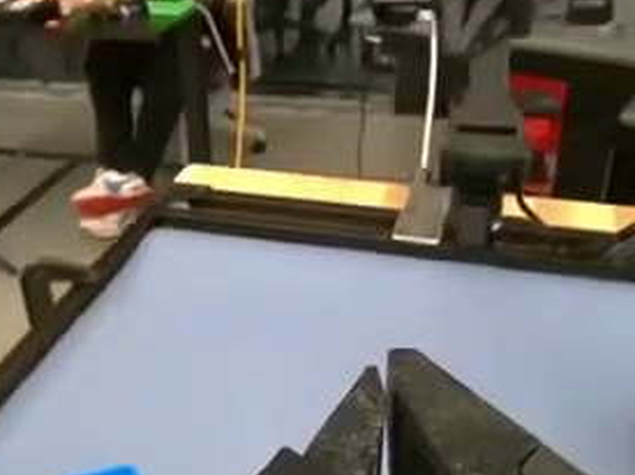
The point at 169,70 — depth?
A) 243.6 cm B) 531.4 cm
A
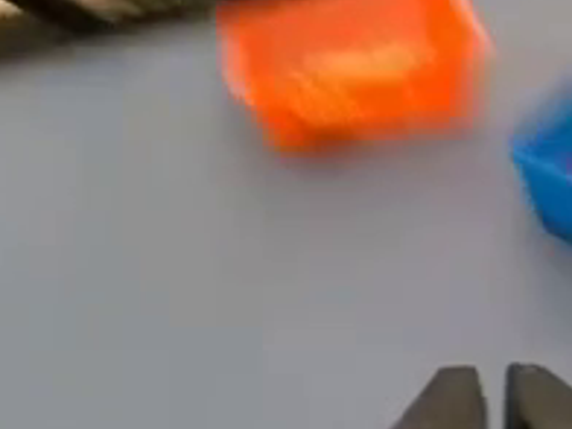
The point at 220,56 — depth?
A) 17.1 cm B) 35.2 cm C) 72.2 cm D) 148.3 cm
C
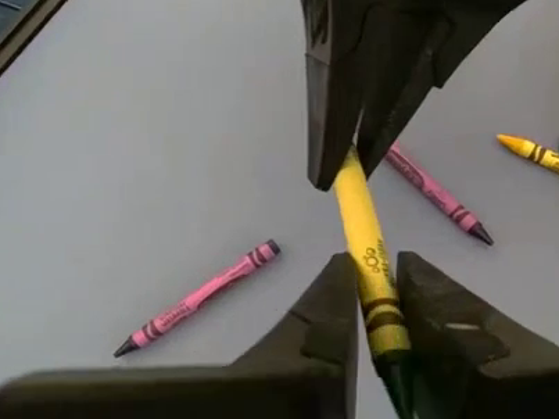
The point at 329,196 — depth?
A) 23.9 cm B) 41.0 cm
A
